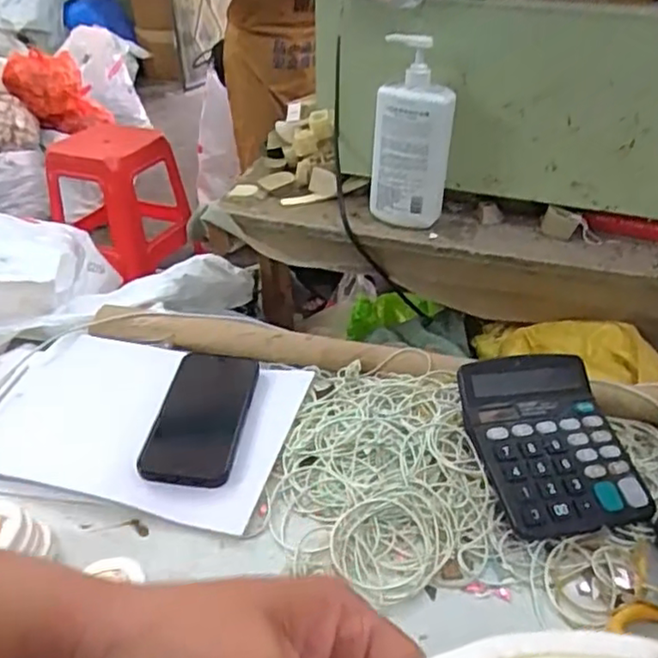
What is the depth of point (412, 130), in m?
0.937
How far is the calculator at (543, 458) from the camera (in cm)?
50.2
